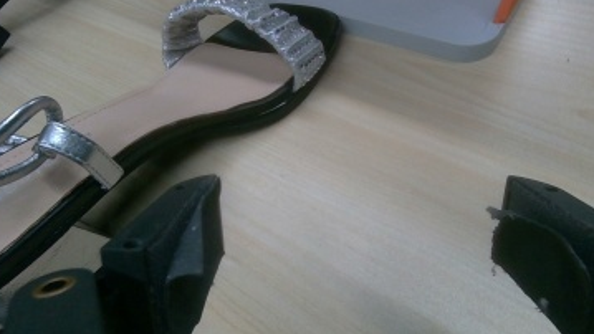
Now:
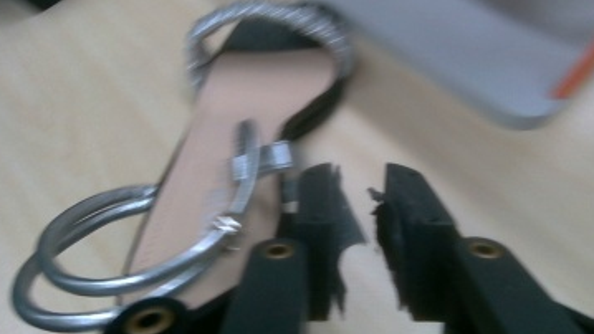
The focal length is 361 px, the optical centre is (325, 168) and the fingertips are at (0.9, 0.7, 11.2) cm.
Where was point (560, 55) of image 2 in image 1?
out of view
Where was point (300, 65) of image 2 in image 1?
[259, 67]
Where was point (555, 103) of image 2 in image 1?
[499, 27]
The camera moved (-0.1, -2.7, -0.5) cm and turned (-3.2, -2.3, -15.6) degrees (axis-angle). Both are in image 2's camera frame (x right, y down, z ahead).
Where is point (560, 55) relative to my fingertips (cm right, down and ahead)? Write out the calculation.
Same point in image 1: out of view, so can't triangulate
Depth by eye ≈ 23.7 cm
Right of the camera ≈ 15.6 cm
Down from the camera ≈ -7.5 cm
From the fingertips = (right, down, depth) - fingertips = (15.6, -7.5, 23.7) - (0.9, 0.7, 11.2) = (14.7, -8.2, 12.5) cm
Would the fingertips close on that exact spot? no
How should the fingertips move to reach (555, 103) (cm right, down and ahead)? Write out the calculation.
Same point in image 1: (499, 27)
Lens distortion: small
With the camera's turn undone = (499, 27) rotated by (3.2, 2.3, 15.6) degrees = (557, 57)
Parallax in y = 57 - 103 = -46 px
Pixels from centre = 57 - 168 = -111 px
Depth = (focal length × move down - pixels from centre × move ahead) / parallax = (361 × (-2.7) - (-111) × (-0.5)) / (-46) = (-974.7 - 55.5) / (-46) = -1030.2 / (-46) = 22.4 cm
Right of the camera = (x - centre x) × depth / focal length = (555 - 325) × 22.4 / 361 = 14.3 cm
Down from the camera = (y - centre y) × depth / focal length = (103 - 168) × 22.4 / 361 = -4.0 cm
From the fingertips = (right, down, depth) - fingertips = (14.3, -4.0, 22.4) - (0.9, 0.7, 11.2) = (13.4, -4.7, 11.2) cm
Would the fingertips close on that exact spot? no
